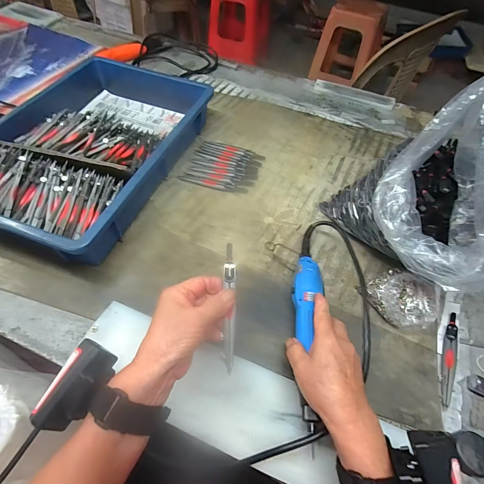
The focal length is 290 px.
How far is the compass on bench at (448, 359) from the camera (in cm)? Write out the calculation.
Opposite edges: (452, 312), (445, 407)
Physical size ≈ 12.5 cm
Apparent size = √((452 − 445)² + (407 − 312)²) = 95 px
Distance = focal length × physical size / apparent size = 290 × 12.5 / 95 = 38.2 cm
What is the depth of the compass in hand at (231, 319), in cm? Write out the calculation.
Opposite edges: (229, 243), (229, 374)
Physical size ≈ 13.8 cm
Apparent size = 374 − 243 = 131 px
Distance = focal length × physical size / apparent size = 290 × 13.8 / 131 = 30.5 cm
